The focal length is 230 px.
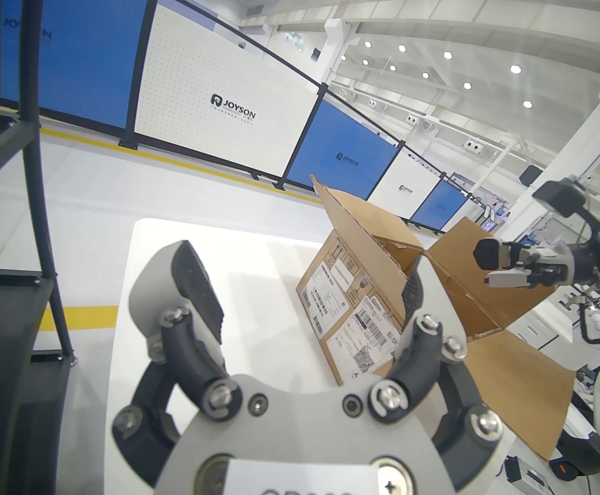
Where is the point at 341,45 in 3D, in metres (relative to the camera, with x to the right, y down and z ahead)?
(0.856, -5.001, 5.310)

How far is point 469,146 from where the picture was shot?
206.51 inches

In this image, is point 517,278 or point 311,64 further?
point 311,64

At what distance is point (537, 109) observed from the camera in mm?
4205

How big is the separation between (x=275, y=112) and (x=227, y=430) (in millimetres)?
2488

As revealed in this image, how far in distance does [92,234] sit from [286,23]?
24.015ft

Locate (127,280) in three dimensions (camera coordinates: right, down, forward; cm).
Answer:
(-25.6, 4.7, 31.0)

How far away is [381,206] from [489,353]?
11.802ft

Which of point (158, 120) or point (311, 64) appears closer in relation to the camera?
point (158, 120)

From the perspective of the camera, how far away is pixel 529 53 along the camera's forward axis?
3.38 meters

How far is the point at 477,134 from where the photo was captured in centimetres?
518.3

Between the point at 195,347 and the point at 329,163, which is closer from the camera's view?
the point at 195,347

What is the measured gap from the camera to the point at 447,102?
539.5 centimetres

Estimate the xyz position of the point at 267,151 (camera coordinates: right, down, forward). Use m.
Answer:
(-0.405, -1.018, 2.349)

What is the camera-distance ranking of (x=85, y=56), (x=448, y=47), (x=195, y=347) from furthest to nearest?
1. (x=448, y=47)
2. (x=85, y=56)
3. (x=195, y=347)

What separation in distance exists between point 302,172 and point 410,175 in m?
1.85

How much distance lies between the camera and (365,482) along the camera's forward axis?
0.04 meters

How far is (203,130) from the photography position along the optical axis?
1.99 m

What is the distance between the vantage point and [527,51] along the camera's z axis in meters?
3.40

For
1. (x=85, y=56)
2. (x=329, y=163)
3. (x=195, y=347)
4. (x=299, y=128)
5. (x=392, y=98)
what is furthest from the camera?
(x=392, y=98)

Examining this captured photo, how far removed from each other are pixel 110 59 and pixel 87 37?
17.8cm

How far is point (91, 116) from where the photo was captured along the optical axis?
161.9 cm

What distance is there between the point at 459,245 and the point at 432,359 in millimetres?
539
